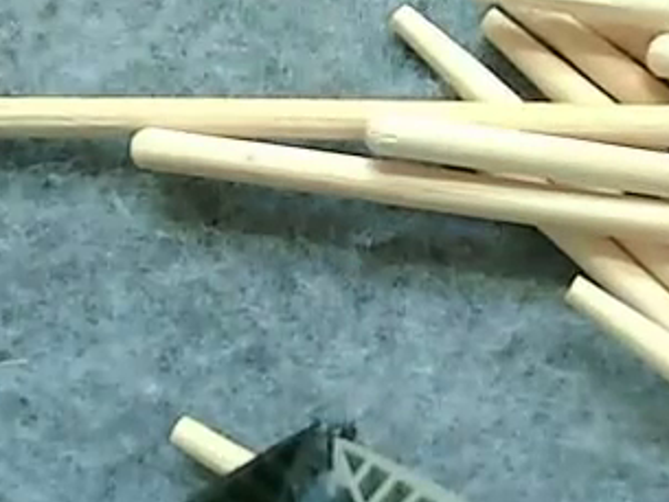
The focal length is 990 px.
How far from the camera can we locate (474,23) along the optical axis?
14.3 centimetres

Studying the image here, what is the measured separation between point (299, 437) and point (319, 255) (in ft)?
0.085

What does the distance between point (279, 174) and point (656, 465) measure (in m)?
0.065

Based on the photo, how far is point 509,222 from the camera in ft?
0.454

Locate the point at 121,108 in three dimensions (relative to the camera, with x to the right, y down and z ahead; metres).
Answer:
(-0.030, -0.020, 0.142)

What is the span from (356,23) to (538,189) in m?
0.037

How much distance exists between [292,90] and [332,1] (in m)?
0.014

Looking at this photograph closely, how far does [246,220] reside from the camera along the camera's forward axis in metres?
0.143

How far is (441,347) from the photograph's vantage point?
13.7 cm

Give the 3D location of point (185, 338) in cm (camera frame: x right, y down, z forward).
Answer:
(-2.1, 1.2, 14.1)

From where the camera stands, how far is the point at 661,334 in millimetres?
128

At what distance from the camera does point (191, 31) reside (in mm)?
148

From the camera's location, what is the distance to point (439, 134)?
128mm

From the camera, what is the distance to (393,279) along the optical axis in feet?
0.457

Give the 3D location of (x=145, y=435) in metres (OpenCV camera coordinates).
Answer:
(-0.027, 0.026, 0.140)

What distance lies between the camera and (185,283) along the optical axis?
142 mm
